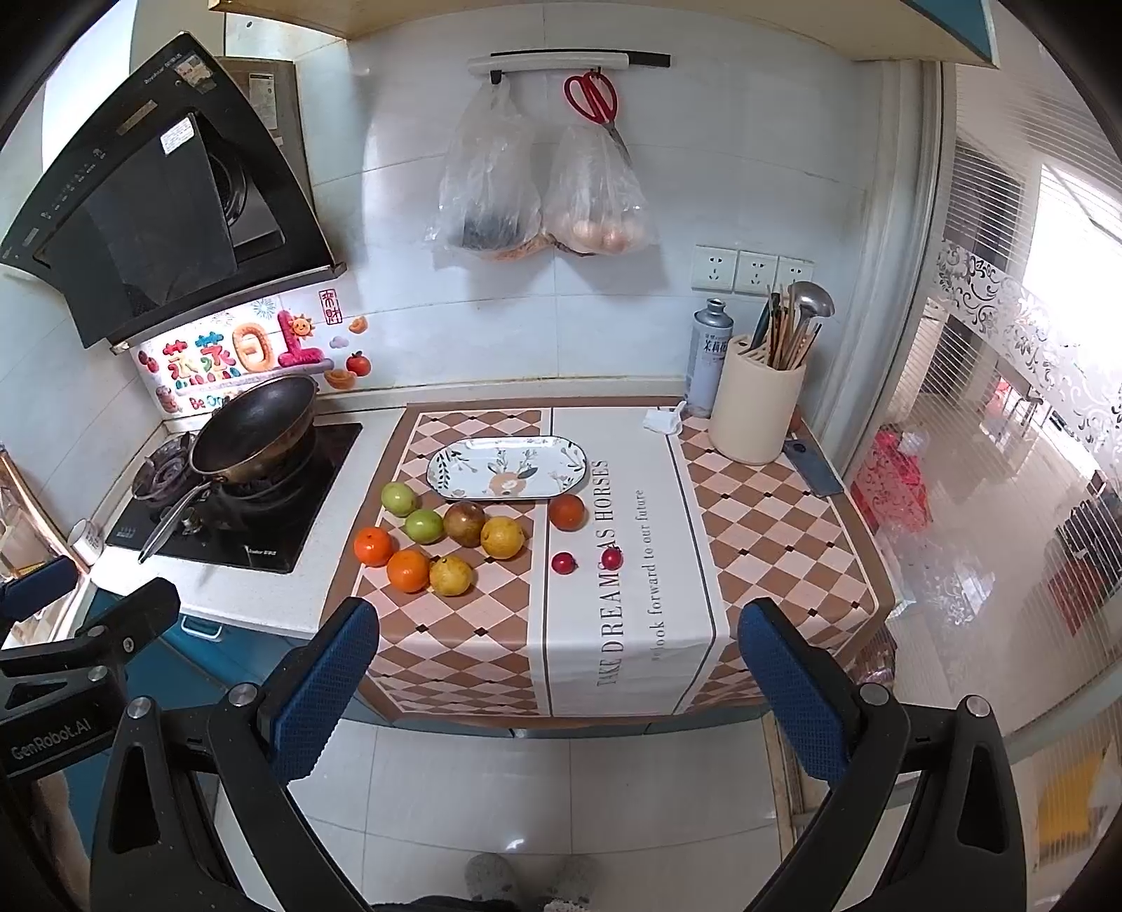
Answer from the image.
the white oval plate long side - 28 centimeters
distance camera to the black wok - 77 centimeters
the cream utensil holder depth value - 66 centimeters
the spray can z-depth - 73 centimeters
